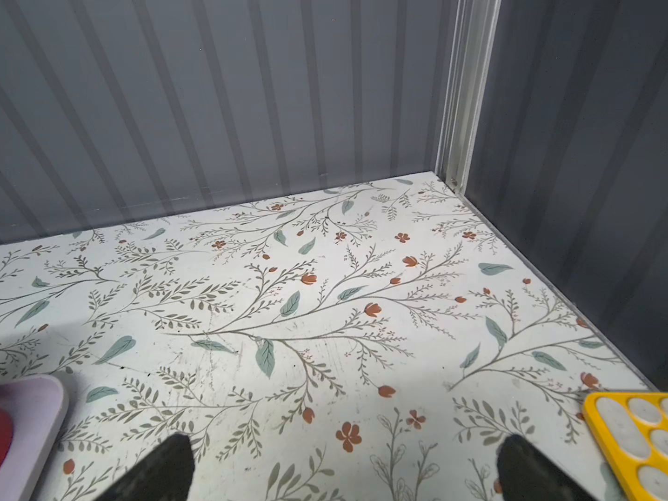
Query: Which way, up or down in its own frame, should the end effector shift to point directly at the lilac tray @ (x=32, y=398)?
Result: down
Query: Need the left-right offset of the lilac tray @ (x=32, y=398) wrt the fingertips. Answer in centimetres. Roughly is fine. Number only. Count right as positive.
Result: -23
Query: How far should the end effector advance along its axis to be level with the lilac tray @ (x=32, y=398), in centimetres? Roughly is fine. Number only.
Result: 11
